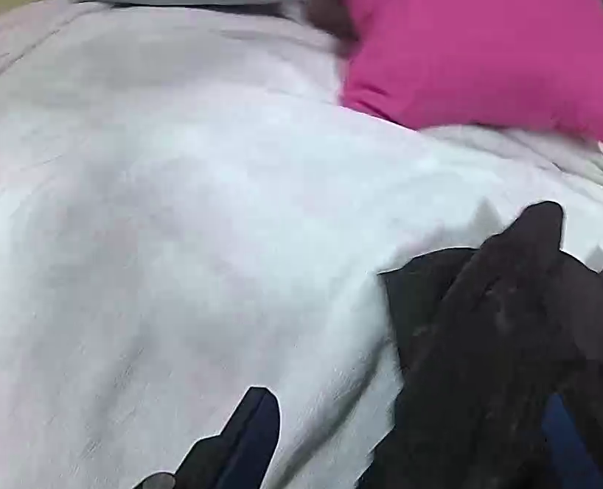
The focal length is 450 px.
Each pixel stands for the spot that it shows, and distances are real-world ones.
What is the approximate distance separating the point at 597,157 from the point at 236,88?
475 mm

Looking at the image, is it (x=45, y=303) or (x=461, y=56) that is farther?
(x=461, y=56)

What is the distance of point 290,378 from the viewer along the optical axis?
0.223m

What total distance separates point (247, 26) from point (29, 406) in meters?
0.370

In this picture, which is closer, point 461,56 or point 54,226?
point 54,226

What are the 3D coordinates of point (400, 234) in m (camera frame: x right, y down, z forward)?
(0.069, -0.007, 0.309)

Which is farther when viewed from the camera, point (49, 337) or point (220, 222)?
point (220, 222)

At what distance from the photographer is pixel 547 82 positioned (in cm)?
37.3

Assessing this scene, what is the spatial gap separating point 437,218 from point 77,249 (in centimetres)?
25.1

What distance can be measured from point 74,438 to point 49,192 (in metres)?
0.140

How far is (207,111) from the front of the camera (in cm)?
31.8

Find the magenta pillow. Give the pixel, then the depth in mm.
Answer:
(469, 13), 364 mm

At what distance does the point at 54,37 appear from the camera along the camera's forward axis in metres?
0.314

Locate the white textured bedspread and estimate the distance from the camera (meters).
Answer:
[113,248], 0.235 meters

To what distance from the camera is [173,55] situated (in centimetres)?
34.5

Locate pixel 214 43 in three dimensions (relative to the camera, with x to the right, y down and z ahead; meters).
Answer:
(-0.085, -0.177, 0.371)

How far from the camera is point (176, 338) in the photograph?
0.218 meters

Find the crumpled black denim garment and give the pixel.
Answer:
(528, 419)

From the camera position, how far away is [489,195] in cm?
37.7

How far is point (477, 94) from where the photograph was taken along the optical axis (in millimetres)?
374
